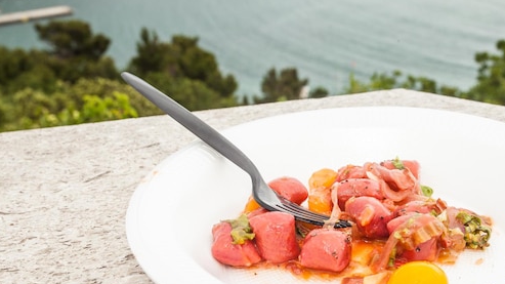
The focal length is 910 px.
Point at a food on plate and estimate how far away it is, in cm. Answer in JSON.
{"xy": [371, 238], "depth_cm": 40.0}
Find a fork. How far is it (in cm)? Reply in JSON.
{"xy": [229, 154], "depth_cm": 42.9}
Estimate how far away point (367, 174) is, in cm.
41.9
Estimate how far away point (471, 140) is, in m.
0.456
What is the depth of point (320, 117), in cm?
48.1
